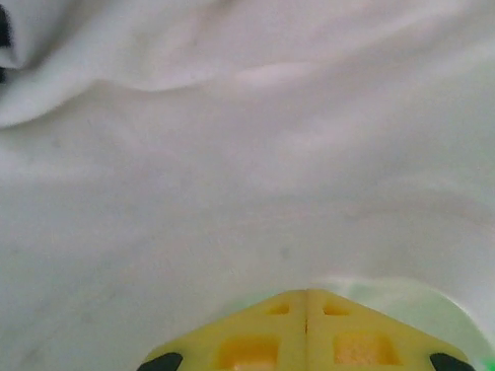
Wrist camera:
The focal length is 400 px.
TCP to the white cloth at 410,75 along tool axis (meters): 0.053
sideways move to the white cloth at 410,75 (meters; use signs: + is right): +0.032
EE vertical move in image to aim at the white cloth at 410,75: up
